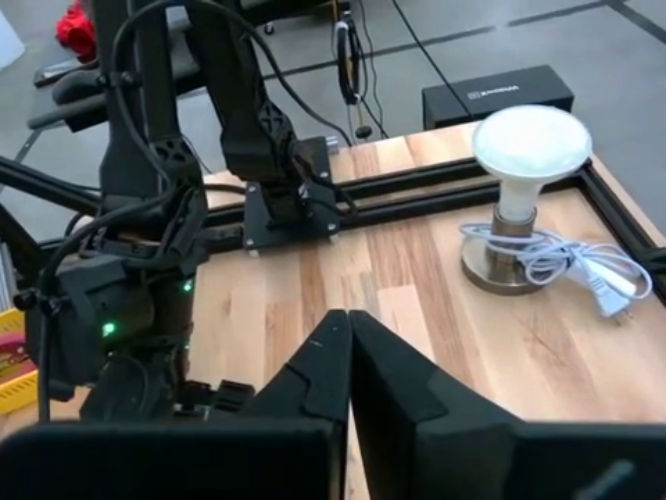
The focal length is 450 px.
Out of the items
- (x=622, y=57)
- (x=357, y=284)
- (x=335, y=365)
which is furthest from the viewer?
(x=622, y=57)

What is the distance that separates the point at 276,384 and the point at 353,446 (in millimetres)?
379

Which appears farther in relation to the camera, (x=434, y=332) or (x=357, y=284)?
(x=357, y=284)

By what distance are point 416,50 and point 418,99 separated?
0.549 meters

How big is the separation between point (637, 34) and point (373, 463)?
119.44 inches

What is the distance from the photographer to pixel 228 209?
2.089ft

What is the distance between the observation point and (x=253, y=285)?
1.838 ft

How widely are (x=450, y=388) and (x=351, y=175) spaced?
0.608m

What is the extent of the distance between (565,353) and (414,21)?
2972mm

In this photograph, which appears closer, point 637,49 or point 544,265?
point 544,265

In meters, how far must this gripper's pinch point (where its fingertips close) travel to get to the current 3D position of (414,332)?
0.385

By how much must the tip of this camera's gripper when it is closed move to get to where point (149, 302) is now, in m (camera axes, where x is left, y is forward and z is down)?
(0.141, 0.219, 0.020)

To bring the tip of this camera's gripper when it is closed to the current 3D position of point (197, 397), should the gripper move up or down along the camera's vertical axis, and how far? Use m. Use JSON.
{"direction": "down", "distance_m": 0.111}

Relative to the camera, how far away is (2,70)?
3.602 metres

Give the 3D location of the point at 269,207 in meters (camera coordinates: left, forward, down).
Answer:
(0.082, 0.574, -0.054)

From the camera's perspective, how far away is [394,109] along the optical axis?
2283mm

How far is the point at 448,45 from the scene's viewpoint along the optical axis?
267.0 centimetres

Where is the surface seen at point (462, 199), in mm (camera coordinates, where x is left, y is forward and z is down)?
(-163, 582, -64)

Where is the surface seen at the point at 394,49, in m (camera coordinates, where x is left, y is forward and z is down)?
(-0.367, 2.732, -1.205)

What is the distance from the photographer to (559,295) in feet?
1.586

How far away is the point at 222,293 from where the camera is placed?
559 mm

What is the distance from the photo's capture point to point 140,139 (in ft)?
1.049

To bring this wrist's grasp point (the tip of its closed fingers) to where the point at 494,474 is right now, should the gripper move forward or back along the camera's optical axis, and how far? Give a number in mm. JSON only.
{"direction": "back", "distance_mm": 69}

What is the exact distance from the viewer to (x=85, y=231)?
0.316m

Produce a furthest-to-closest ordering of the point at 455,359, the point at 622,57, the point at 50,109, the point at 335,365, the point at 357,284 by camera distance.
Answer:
the point at 622,57
the point at 50,109
the point at 357,284
the point at 455,359
the point at 335,365

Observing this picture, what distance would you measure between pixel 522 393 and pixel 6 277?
2.003 ft

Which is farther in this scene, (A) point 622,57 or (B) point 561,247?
(A) point 622,57
